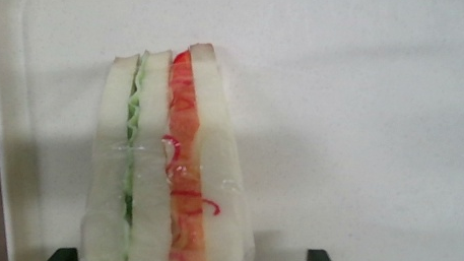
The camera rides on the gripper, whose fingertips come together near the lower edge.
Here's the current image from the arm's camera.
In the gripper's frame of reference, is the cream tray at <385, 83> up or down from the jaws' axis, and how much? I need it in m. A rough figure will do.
up by 0.07 meters
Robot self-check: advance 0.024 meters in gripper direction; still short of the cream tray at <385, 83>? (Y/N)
Y
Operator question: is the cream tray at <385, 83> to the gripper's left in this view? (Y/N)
N
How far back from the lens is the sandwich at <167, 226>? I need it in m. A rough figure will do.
0.12 meters
